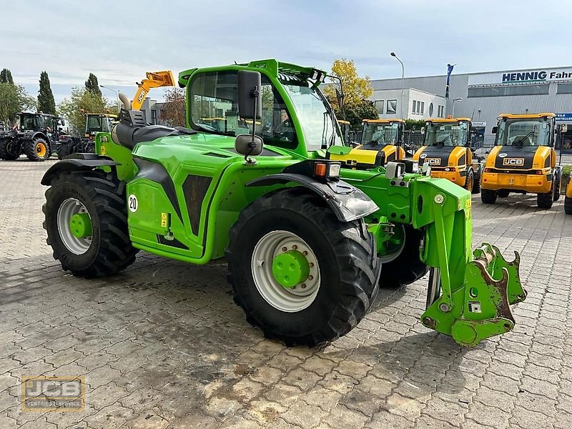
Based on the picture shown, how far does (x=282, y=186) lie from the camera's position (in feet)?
12.8

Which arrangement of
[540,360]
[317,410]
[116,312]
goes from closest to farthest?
[317,410] < [540,360] < [116,312]

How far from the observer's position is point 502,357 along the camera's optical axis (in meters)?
3.53

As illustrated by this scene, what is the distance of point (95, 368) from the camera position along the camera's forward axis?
10.4 feet

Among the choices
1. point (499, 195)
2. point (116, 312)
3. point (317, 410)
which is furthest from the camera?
point (499, 195)

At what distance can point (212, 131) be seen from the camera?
4.76 meters

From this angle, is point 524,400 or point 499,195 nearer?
point 524,400

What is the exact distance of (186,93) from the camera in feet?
16.4

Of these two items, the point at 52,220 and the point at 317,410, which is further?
the point at 52,220

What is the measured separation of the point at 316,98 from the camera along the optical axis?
468 cm

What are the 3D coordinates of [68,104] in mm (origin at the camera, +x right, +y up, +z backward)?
(-22800, 11568, -47031)

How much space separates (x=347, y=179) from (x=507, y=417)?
102 inches

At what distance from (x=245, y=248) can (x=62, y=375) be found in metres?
1.55

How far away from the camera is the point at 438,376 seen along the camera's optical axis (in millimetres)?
3201

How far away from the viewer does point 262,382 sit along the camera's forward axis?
3.05 m

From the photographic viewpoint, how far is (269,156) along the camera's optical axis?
4.00 metres

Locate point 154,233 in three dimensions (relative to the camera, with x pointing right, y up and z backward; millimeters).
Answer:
(-1282, -184, -4363)

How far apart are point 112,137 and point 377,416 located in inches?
167

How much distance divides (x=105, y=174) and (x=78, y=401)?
2949 millimetres

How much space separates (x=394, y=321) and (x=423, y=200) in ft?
3.79

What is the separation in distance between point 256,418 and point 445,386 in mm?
1331

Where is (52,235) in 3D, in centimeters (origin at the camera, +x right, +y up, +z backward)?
(-273, -25, -525)
